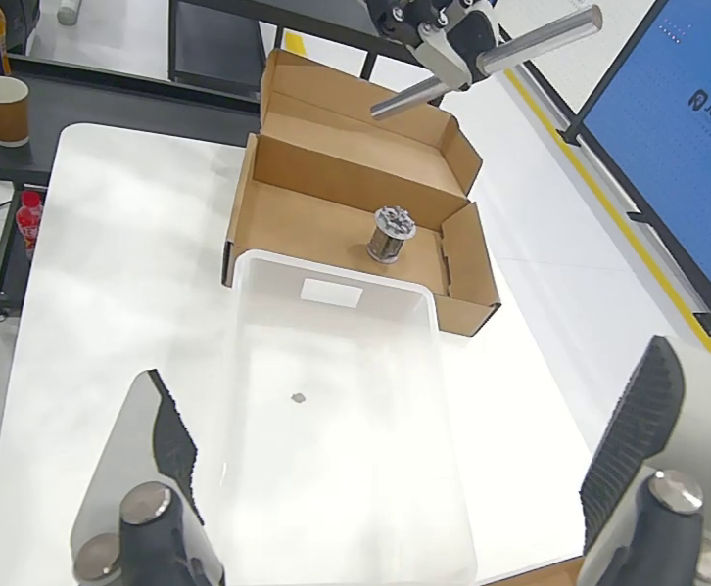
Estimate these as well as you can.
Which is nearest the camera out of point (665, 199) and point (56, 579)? point (56, 579)
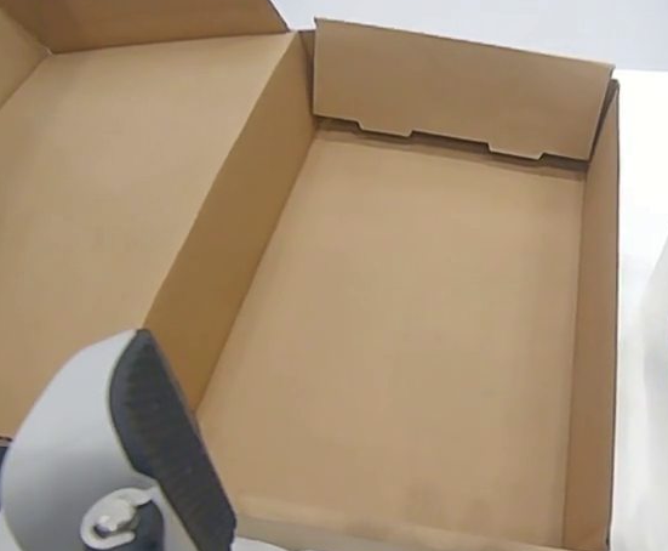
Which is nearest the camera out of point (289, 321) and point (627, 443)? point (627, 443)
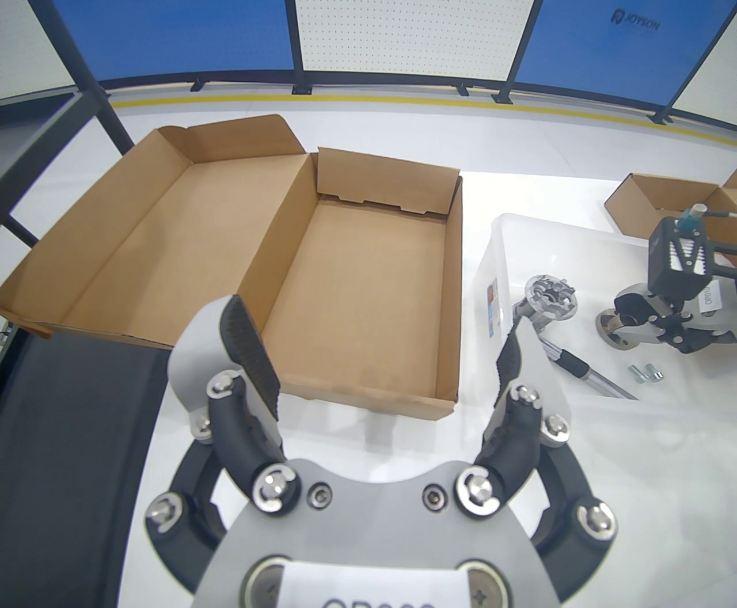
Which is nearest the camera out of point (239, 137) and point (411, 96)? point (239, 137)
